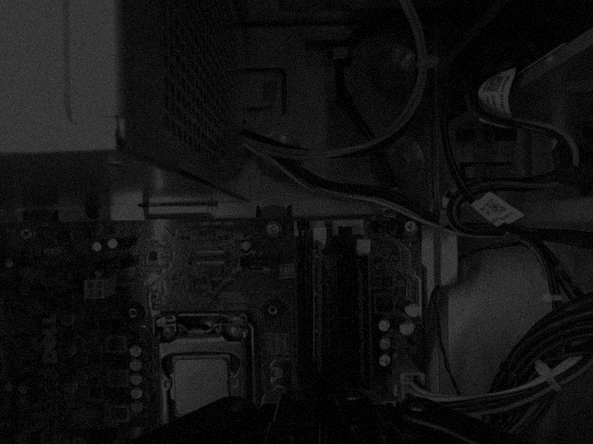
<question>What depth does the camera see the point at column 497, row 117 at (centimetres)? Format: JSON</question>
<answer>{"value_cm": 13.8}</answer>
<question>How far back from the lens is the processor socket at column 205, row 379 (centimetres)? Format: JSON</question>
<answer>{"value_cm": 19.0}</answer>
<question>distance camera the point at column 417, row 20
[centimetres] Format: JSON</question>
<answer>{"value_cm": 13.8}</answer>
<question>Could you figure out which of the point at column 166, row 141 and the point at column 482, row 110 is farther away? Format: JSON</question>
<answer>{"value": "point at column 482, row 110"}</answer>
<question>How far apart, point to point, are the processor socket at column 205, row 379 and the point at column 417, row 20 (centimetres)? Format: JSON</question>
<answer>{"value_cm": 19.1}</answer>
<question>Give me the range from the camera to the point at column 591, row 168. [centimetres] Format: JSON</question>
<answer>{"value_cm": 11.8}</answer>
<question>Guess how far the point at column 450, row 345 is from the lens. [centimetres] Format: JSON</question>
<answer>{"value_cm": 20.8}</answer>
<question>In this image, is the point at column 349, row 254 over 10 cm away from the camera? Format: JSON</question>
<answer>{"value": true}</answer>
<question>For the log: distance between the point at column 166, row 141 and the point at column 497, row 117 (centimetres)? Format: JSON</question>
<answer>{"value_cm": 12.3}</answer>
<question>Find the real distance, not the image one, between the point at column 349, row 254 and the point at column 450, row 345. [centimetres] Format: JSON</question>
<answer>{"value_cm": 8.4}</answer>
